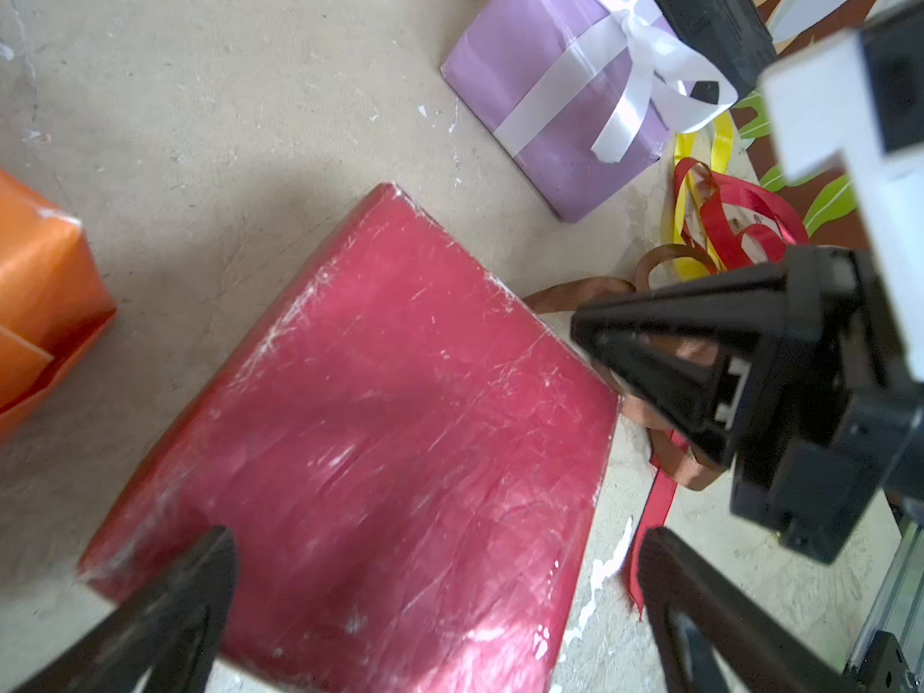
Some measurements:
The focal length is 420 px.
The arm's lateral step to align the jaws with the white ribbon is 5 inches right.
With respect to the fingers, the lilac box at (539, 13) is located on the right.
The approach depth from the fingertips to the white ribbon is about 9 inches.
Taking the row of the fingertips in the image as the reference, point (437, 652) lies below it.
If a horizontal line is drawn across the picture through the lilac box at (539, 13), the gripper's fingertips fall below it.
